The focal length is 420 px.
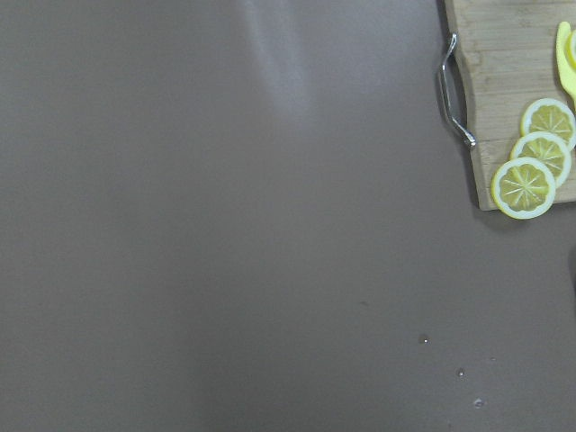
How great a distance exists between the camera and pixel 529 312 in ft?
1.309

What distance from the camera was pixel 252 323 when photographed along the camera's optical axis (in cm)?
37.6

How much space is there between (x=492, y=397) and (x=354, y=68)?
338 millimetres

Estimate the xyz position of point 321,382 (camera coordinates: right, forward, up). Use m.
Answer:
(0.030, 0.376, -0.148)

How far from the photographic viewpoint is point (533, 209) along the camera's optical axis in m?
0.388

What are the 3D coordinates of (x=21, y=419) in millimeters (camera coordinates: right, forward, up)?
(-227, 352, -171)

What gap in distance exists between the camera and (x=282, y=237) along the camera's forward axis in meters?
0.387

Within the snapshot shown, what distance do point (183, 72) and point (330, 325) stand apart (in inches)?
10.76

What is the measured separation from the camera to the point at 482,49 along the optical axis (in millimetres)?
409

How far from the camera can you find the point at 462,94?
1.354 feet

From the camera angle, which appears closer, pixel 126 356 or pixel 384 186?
pixel 126 356

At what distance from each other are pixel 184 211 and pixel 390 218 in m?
0.192

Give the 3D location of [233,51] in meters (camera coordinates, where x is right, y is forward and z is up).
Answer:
(-0.053, 0.402, 0.160)

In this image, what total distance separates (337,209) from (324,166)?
4.2cm

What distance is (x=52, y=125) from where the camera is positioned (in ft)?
1.247

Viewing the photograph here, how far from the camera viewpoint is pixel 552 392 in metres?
0.392

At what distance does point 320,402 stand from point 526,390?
0.641 ft

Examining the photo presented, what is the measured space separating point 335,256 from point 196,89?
204 millimetres

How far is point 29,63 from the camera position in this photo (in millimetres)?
384

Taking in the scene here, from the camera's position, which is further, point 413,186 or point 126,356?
point 413,186
